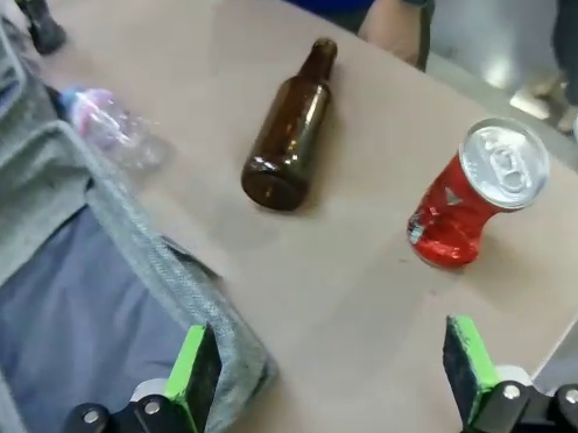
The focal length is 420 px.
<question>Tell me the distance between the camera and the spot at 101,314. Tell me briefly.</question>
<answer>12.1 inches, roughly.</answer>
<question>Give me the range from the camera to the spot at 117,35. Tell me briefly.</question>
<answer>It's roughly 21.8 inches from the lens.</answer>
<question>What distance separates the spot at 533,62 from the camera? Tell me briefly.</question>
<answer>60.9 inches.</answer>
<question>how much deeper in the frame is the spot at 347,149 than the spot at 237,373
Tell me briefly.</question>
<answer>Something like 6.1 inches.</answer>
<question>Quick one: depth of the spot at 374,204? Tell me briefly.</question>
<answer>Close to 13.0 inches.</answer>
